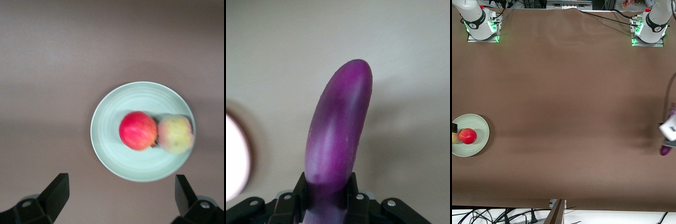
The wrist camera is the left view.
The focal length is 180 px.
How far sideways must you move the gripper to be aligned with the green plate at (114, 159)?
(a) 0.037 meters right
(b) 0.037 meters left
b

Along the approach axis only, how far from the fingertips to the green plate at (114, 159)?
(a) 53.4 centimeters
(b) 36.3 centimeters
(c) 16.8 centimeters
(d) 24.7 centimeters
d

